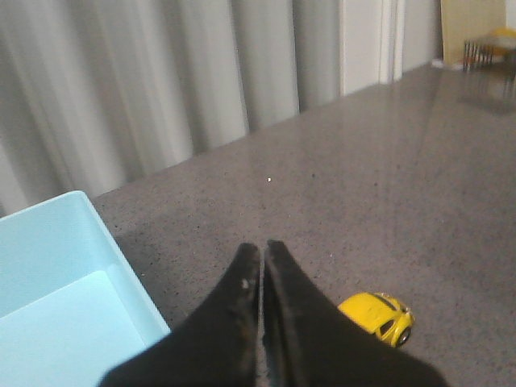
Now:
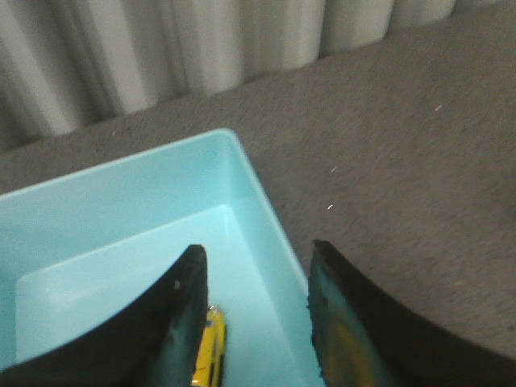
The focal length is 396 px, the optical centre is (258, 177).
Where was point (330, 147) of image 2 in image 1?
[203, 208]
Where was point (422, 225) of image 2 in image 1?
[283, 244]
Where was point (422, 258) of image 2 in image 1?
hidden
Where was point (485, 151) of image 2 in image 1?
[332, 183]
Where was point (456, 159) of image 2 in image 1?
[309, 193]
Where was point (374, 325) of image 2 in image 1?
on the gripper
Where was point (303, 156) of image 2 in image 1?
[178, 219]
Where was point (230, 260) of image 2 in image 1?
[99, 311]
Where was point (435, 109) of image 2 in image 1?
[291, 166]
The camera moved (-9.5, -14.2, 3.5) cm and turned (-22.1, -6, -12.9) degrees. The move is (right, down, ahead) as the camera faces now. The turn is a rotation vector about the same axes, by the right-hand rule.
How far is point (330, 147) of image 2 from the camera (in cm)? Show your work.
Same point in image 1: (203, 208)
Lens distortion: small
Without the rotation = (203, 208) rotated by (22.1, 6, 12.9) degrees = (255, 44)
Shift in y = 44 - 147 = -103 px
Pixels from centre = 44 - 177 = -133 px
Depth = (focal length * move down - pixels from centre * move ahead) / shift = (396 * (-14.2) - (-133) * 3.5) / (-103) = (-5623.2 - (-465.5)) / (-103) = -5157.7 / (-103) = 50.1 cm
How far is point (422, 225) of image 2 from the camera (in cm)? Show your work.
Same point in image 1: (283, 244)
Lens distortion: small
Without the rotation = (283, 244) rotated by (22.1, 6, 12.9) degrees = (327, 99)
Shift in y = 99 - 225 = -126 px
Pixels from centre = 99 - 177 = -78 px
Depth = (focal length * move down - pixels from centre * move ahead) / shift = (396 * (-14.2) - (-78) * 3.5) / (-126) = (-5623.2 - (-273)) / (-126) = -5350.2 / (-126) = 42.5 cm
